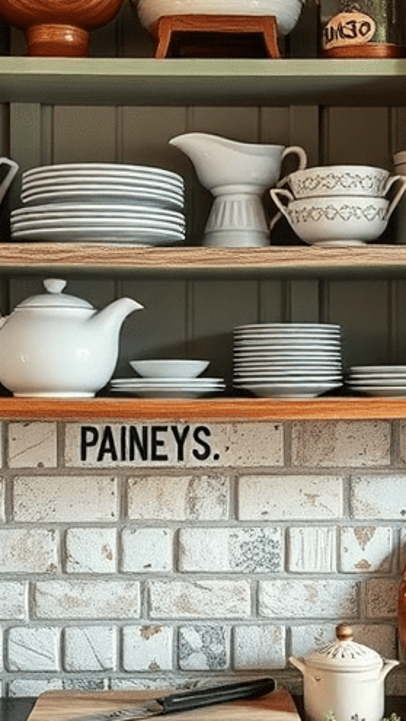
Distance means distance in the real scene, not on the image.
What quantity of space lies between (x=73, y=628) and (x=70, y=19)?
1.07m

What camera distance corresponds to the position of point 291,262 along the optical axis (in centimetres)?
197

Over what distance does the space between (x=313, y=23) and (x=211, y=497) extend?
89cm

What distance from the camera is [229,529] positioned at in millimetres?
2245

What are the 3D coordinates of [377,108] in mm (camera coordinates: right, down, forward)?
(320, -462, 2268)

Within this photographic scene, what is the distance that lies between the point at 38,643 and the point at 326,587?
0.53m

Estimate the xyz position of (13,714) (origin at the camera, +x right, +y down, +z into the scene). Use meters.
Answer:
(-0.33, 0.61, 2.11)

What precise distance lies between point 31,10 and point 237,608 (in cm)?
110

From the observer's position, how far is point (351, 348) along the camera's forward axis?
2.26 meters

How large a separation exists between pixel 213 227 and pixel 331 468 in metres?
0.51

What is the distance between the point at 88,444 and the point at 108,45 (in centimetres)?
73

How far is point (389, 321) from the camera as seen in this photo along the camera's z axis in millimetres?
2267

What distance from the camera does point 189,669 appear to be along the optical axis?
7.32ft

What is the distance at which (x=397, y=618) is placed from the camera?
2.23 meters

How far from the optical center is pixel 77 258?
197 centimetres

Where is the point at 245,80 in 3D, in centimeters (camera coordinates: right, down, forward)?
(7, -46, 206)

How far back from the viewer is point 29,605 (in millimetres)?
2233

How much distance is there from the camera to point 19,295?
88.6 inches
